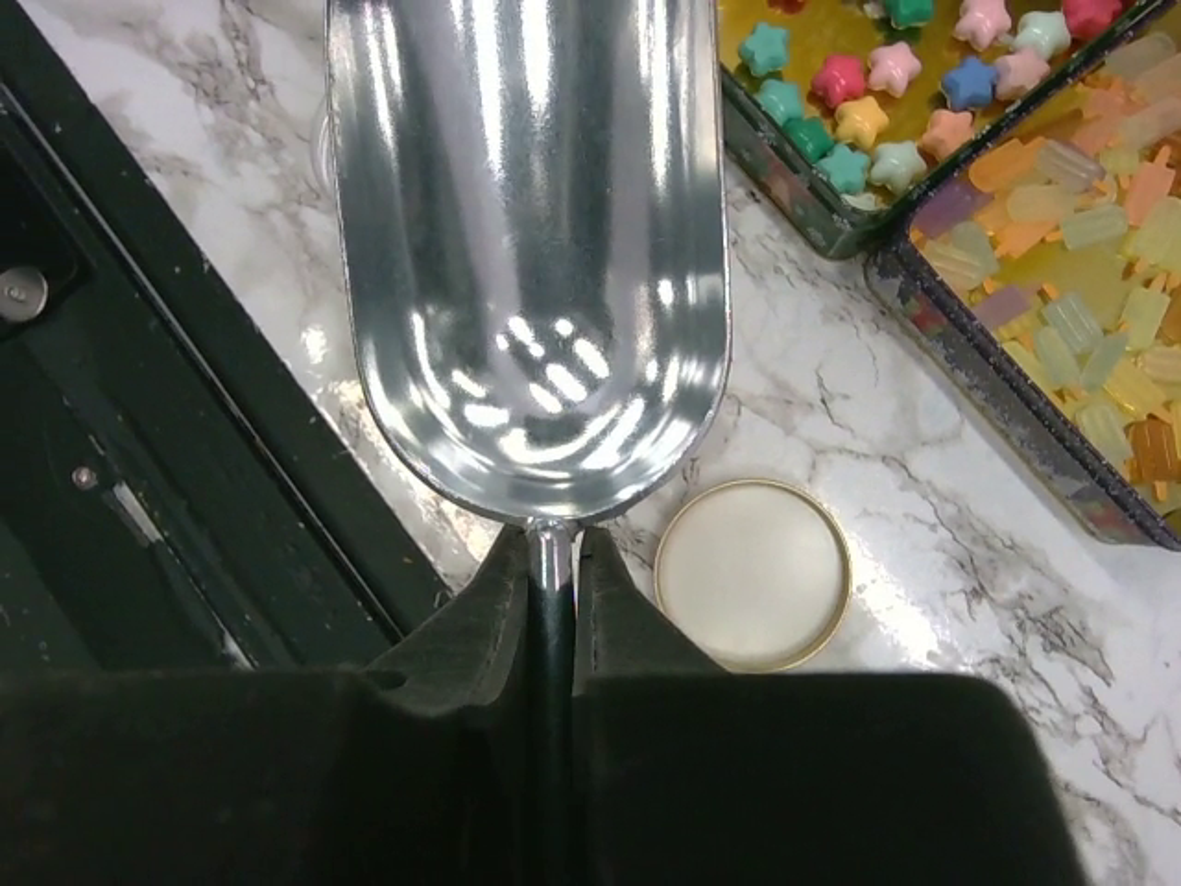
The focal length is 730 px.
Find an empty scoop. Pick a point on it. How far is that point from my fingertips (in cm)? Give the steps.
Where the fingertips would meet: pixel (565, 543), depth ≈ 14.9 cm
Empty scoop: pixel (528, 240), depth ≈ 11.3 cm
Ahead = object depth − fingertip depth = 11.3 − 14.9 = -3.6 cm
Right of the fingertips ≈ -0.4 cm
Down from the fingertips ≈ -5.2 cm
Straight-line distance = √(ahead² + right² + down²) = √((-3.6)² + (-0.4)² + (-5.2)²) = 6.3 cm
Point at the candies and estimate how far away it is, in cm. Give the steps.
Location: (846, 82)
Edge pixels: (812, 81), (864, 81)
Apparent span = 864 − 812 = 52 px
True span ≈ 2.3 cm
Depth = focal length × true span ÷ apparent span = 730 × 2.3 ÷ 52 = 32.3 cm
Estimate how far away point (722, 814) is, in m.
0.03
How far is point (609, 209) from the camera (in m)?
0.11
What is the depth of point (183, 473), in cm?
35.9
